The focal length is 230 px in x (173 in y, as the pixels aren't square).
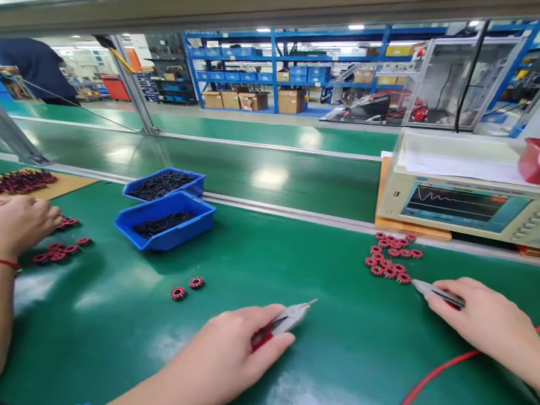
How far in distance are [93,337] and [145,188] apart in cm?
35.3

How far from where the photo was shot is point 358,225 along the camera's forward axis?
1.464 feet

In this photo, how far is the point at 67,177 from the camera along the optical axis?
0.695m

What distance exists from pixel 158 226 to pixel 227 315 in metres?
0.302

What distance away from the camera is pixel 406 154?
1.364ft

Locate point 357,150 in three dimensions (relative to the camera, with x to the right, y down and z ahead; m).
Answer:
(0.581, -0.457, 1.460)

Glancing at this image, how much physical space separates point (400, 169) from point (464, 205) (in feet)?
0.426

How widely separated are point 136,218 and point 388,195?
45.7cm

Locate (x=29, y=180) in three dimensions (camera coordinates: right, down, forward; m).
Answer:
(-0.616, -0.082, 0.676)

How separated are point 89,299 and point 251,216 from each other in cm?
27.8

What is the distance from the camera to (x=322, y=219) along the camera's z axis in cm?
47.5

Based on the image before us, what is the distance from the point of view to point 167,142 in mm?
1166

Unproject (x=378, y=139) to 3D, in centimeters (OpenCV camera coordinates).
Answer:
(59.7, -45.8, 119.6)

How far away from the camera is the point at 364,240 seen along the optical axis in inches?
16.25

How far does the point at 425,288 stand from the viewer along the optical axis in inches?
12.33

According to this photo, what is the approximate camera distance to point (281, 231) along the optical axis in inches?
17.68

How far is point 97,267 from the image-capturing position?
0.420 meters
